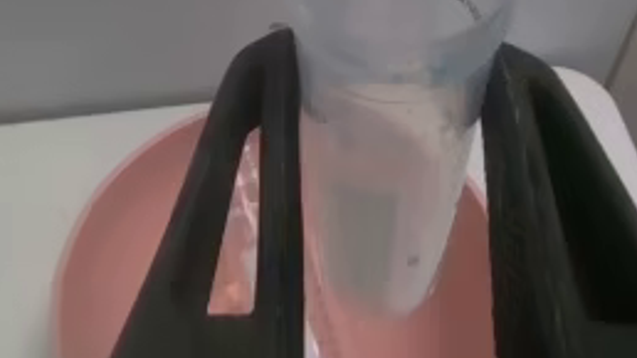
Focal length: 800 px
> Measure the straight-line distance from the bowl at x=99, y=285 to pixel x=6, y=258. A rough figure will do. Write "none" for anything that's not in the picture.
92 millimetres
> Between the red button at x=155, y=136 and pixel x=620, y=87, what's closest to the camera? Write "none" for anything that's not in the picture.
none
